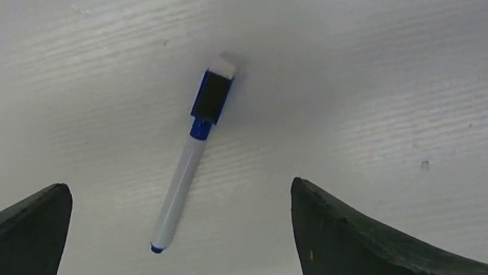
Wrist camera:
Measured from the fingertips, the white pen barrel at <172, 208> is 76 millimetres away.
